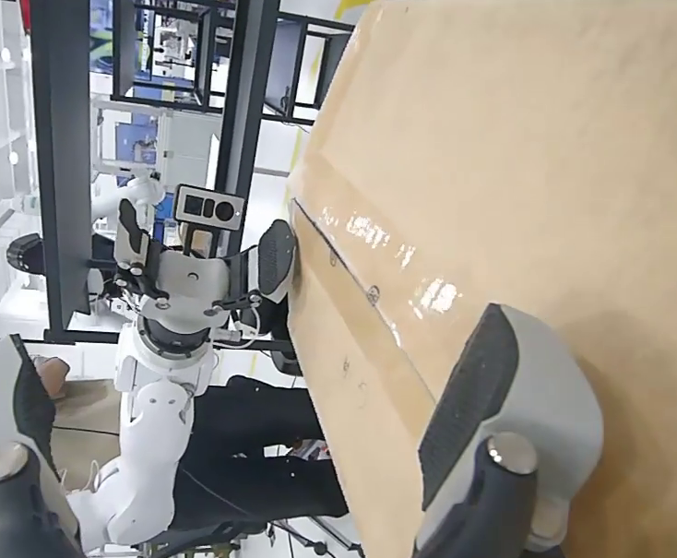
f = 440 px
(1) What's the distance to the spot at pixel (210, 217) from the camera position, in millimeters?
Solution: Close to 387 mm.
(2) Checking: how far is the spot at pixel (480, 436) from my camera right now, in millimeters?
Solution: The depth is 78 mm.
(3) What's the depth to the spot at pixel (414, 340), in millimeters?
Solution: Depth: 176 mm.
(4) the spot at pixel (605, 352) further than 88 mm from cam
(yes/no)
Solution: yes
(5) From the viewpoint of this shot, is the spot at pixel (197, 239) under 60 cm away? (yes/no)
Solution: yes
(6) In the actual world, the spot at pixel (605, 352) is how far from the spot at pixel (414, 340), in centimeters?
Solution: 7.1 cm or so.
